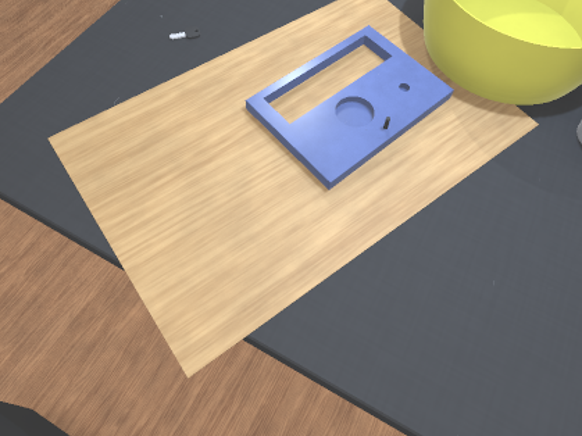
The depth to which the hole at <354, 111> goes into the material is 10mm.
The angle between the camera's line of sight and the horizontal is 63 deg.
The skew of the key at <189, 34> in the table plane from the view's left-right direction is 18 deg.
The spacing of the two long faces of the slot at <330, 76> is 49mm.
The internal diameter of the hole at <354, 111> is 46mm.
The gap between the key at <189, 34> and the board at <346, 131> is 136mm.
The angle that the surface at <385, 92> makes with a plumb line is 90 deg.
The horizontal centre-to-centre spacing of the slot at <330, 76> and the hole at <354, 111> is 60mm.
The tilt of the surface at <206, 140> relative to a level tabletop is 0 deg.
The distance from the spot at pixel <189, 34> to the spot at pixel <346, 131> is 256mm.
